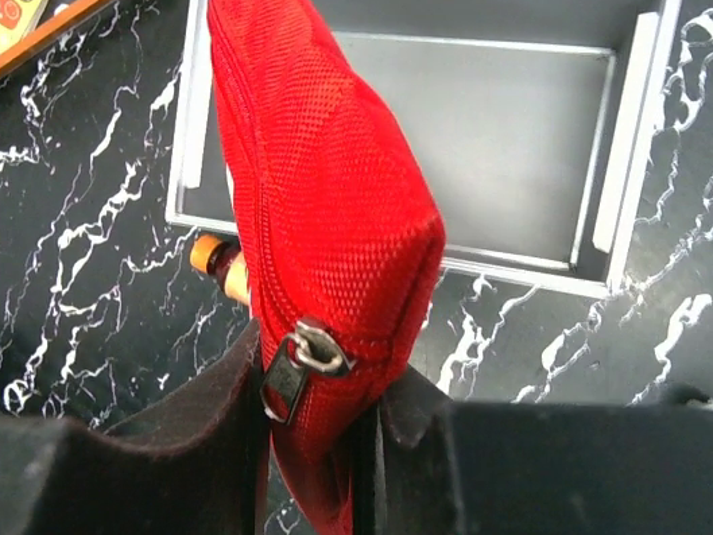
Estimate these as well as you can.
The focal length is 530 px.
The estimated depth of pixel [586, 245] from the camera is 0.349 m.
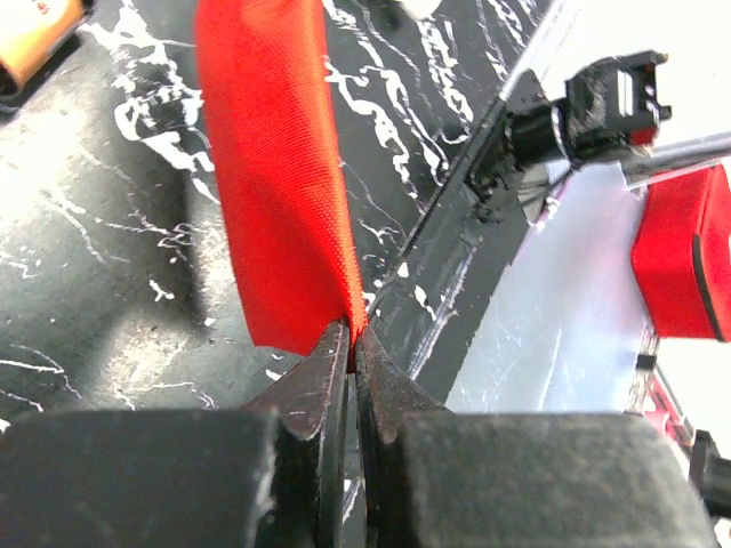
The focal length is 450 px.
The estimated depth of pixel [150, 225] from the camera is 0.255 m.
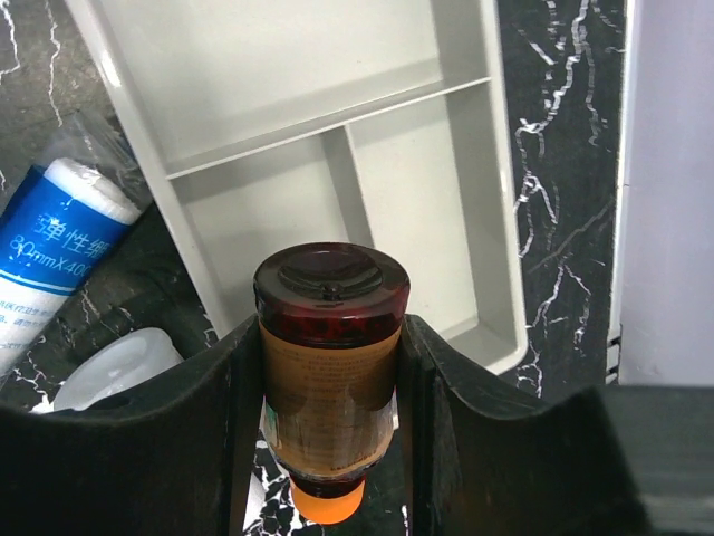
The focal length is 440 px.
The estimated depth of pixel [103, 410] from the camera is 0.067 m.
